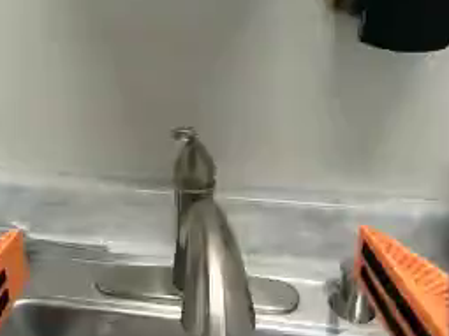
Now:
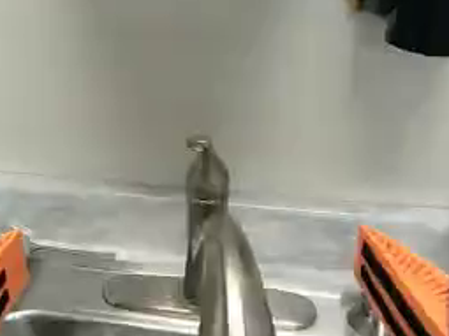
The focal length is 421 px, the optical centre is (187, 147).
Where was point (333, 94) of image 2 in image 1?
[313, 90]
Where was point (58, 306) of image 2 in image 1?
[54, 296]
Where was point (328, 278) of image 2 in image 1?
[310, 265]
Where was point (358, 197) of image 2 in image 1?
[339, 189]
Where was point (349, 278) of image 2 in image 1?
[331, 266]
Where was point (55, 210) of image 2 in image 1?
[49, 204]
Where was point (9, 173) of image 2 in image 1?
[5, 169]
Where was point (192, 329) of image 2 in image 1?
[180, 315]
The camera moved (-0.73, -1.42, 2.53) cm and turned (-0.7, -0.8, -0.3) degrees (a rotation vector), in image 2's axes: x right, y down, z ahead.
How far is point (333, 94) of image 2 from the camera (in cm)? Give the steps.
Match in image 1: (313, 90)
Lens distortion: small
With the camera's turn undone = (313, 90) rotated by (0.7, 0.8, 0.3) degrees = (320, 85)
Disparity in x = 320 - 333 = -13 px
Pixels from centre = 320 - 187 = 133 px
Depth = (focal length · move right - pixels from centre · move ahead) / disparity = (421 · (-0.73) - 133 · 2.53) / (-13) = (-307.33 - 336.49) / (-13) = -643.82 / (-13) = 49.5 cm
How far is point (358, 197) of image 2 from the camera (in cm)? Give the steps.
Match in image 1: (339, 189)
Lens distortion: small
With the camera's turn undone = (339, 189) rotated by (0.7, 0.8, 0.3) degrees = (345, 185)
Disparity in x = 345 - 358 = -13 px
Pixels from centre = 345 - 187 = 158 px
Depth = (focal length · move right - pixels from centre · move ahead) / disparity = (421 · (-0.73) - 158 · 2.53) / (-13) = (-307.33 - 399.74) / (-13) = -707.07 / (-13) = 54.4 cm
